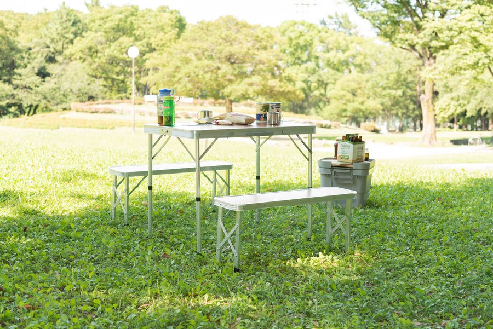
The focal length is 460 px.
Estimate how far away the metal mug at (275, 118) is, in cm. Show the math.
Edge pixels: (266, 118), (282, 118)
Physical size ~ 15.4 cm
Apparent size = 282 - 266 = 16 px
Depth = focal length * physical size / apparent size = 460 * 15.4 / 16 = 442.8 cm
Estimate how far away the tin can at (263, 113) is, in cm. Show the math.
Edge pixels: (262, 102), (262, 122)
Physical size ~ 20.4 cm
Apparent size = 122 - 102 = 20 px
Depth = focal length * physical size / apparent size = 460 * 20.4 / 20 = 469.2 cm
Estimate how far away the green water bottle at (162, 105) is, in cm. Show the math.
Edge pixels: (170, 88), (170, 125)
Physical size ~ 36.1 cm
Apparent size = 125 - 88 = 37 px
Depth = focal length * physical size / apparent size = 460 * 36.1 / 37 = 448.8 cm
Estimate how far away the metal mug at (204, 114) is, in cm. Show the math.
Edge pixels: (197, 115), (212, 112)
Physical size ~ 16.8 cm
Apparent size = sqrt((212 - 197)**2 + (115 - 112)**2) = 15 px
Depth = focal length * physical size / apparent size = 460 * 16.8 / 15 = 515.2 cm
